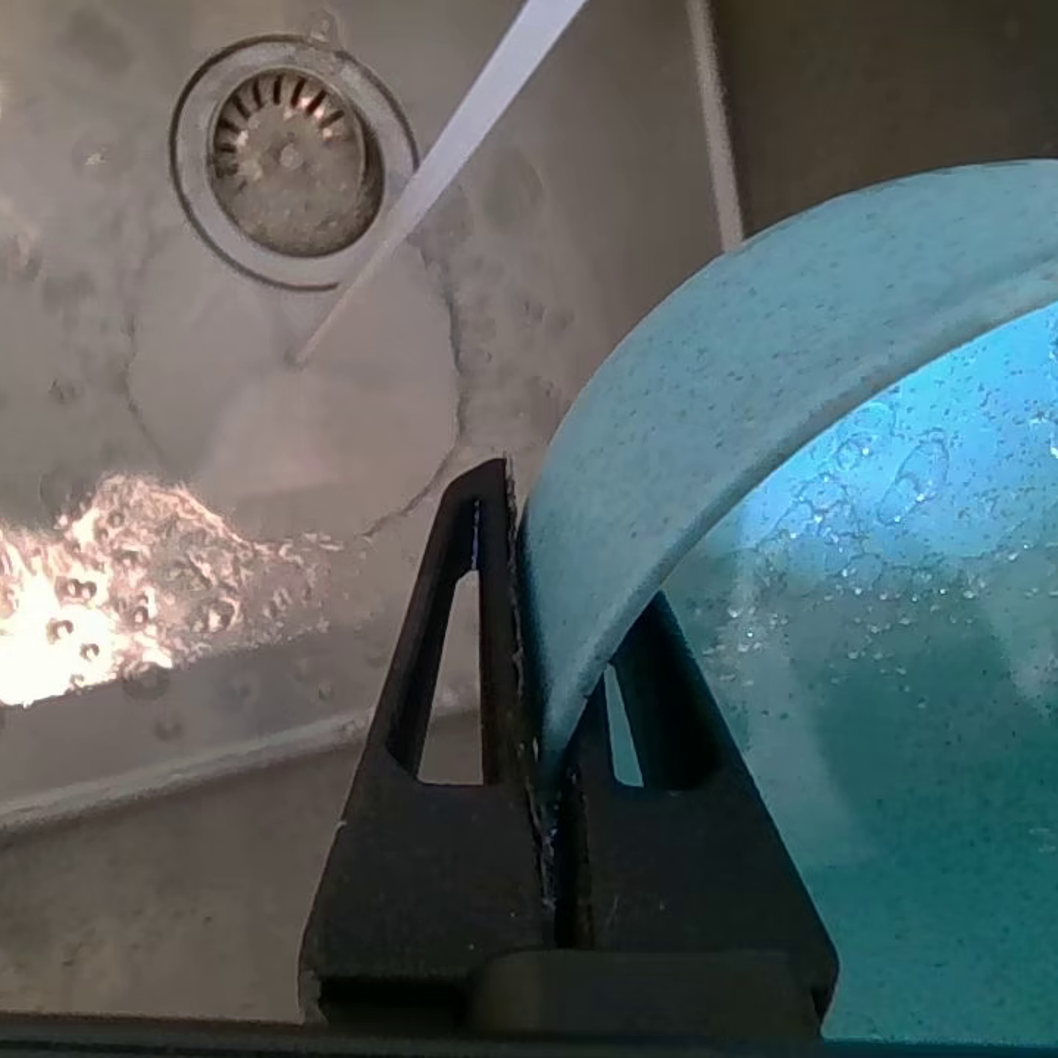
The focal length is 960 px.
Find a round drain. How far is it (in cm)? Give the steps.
Position in the image: (290, 137)
Edge pixels: (222, 254), (345, 55)
Apparent span = √((345 − 222)² + (254 − 55)²) = 234 px
Actual span ≈ 11.8 cm
Depth = focal length × actual span ÷ apparent span = 960 × 11.8 ÷ 234 = 48.4 cm
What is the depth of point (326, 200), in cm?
46.5
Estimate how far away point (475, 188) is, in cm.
49.3
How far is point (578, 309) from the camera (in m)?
0.517
